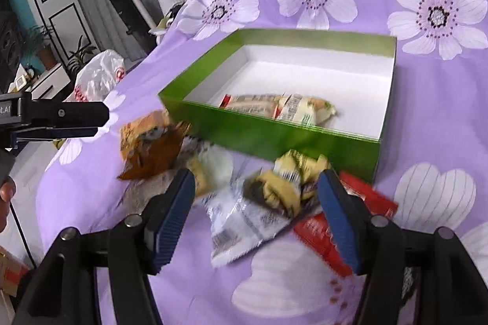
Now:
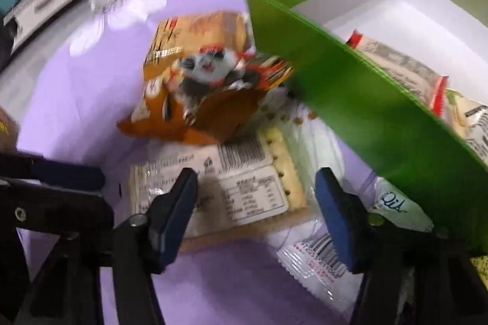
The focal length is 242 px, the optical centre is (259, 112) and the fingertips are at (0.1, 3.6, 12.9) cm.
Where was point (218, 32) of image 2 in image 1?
[153, 122]
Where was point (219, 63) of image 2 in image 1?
[156, 131]
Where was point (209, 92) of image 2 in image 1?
[154, 142]
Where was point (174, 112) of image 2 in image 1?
[143, 161]
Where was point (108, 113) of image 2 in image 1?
[106, 181]
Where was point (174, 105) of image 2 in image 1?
[142, 158]
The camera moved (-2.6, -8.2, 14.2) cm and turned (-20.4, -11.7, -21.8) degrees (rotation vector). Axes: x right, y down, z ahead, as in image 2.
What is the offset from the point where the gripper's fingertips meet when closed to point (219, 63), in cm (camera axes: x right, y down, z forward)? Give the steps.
Match in image 1: (156, 131)
Lens distortion: small
Corrected for the turn = (156, 131) rotated by (20.4, 11.7, 21.8) degrees = (222, 15)
Shift in y = 15 − 63 = -48 px
Pixels from centre = 15 − 112 = -97 px
Depth = (focal length × move down − pixels from centre × move ahead) ÷ shift = (242 × (-8.2) − (-97) × 14.2) ÷ (-48) = (-1984.4 − (-1377.4)) ÷ (-48) = -607 ÷ (-48) = 12.6 cm
Right of the camera = (x − centre x) × depth ÷ focal length = (219 − 259) × 12.6 ÷ 242 = -2.1 cm
Down from the camera = (y − centre y) × depth ÷ focal length = (63 − 112) × 12.6 ÷ 242 = -2.6 cm
Offset = (right, down, depth) − fingertips = (-2.1, -2.6, 12.6) − (0.1, 3.6, 12.9) = (-2.2, -6.2, -0.3) cm
Between the fingers? no
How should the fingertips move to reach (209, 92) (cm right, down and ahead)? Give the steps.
Match in image 1: (154, 142)
Lens distortion: small
Corrected for the turn = (154, 142) rotated by (20.4, 11.7, 21.8) degrees = (217, 26)
Shift in y = 26 − 92 = -66 px
Pixels from centre = 26 − 112 = -86 px
Depth = (focal length × move down − pixels from centre × move ahead) ÷ shift = (242 × (-8.2) − (-86) × 14.2) ÷ (-66) = (-1984.4 − (-1221.2)) ÷ (-66) = -763.2 ÷ (-66) = 11.6 cm
Right of the camera = (x − centre x) × depth ÷ focal length = (209 − 259) × 11.6 ÷ 242 = -2.4 cm
Down from the camera = (y − centre y) × depth ÷ focal length = (92 − 112) × 11.6 ÷ 242 = -1.0 cm
Offset = (right, down, depth) − fingertips = (-2.4, -1.0, 11.6) − (0.1, 3.6, 12.9) = (-2.5, -4.6, -1.3) cm
Between the fingers? no
